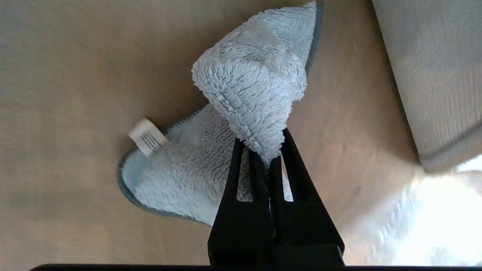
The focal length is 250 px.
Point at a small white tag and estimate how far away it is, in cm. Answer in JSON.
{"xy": [148, 137], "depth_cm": 19.2}
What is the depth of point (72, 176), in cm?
18.5
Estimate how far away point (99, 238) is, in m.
0.215
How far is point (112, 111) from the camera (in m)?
0.180
